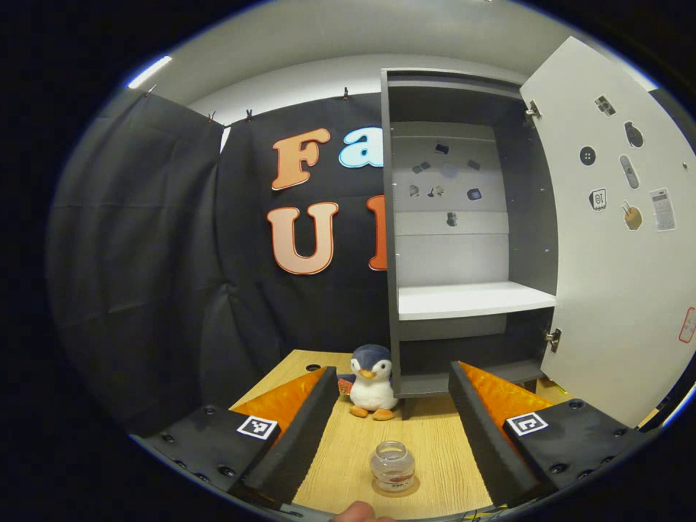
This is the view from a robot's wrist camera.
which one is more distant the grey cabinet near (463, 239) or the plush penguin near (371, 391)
The grey cabinet.
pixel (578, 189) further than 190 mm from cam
Yes.
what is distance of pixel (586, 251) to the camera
241 mm.
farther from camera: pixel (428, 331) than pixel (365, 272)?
No.
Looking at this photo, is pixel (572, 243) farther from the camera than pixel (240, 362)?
No.
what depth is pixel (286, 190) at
959 mm.
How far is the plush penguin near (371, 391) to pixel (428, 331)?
288 mm.
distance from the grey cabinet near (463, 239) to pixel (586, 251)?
408 mm.
